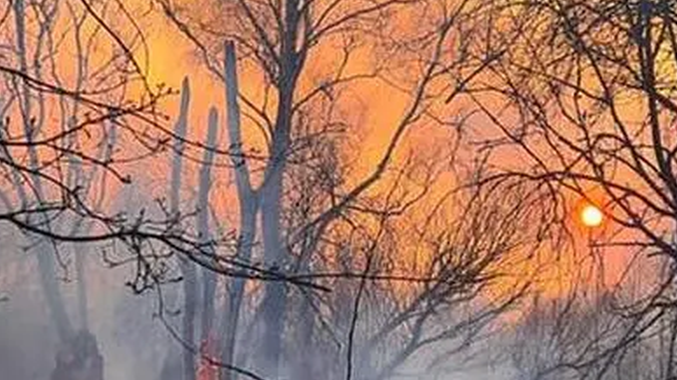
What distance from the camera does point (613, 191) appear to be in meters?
8.78

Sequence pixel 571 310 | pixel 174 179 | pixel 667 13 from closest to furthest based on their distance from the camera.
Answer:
pixel 667 13 < pixel 571 310 < pixel 174 179

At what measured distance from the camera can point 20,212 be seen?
2.93 m

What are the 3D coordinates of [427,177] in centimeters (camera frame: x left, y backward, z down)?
(-168, -2390, -23)

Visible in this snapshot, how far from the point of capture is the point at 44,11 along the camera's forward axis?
22.1 m

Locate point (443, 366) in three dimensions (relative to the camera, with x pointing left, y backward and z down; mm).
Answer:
(-2361, -28454, 3973)

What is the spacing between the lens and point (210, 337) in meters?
15.8

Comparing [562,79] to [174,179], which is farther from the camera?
[174,179]

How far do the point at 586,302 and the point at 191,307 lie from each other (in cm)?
722

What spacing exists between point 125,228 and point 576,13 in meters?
6.11

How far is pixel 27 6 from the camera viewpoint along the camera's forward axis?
24.0 metres

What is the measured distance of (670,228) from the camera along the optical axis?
32.5 feet

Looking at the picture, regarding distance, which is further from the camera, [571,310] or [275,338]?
[275,338]

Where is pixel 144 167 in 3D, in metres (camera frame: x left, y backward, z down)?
(4.37, -28.65, -0.51)

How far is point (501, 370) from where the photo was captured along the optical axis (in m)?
31.3

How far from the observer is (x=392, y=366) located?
2469cm

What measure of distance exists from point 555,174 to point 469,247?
1272cm

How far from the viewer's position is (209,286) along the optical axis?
49.5ft

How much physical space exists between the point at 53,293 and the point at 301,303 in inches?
187

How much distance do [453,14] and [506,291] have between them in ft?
17.8

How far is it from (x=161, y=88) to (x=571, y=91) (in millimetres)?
6249

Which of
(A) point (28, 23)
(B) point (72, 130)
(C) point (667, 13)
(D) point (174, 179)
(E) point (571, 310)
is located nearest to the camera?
(B) point (72, 130)
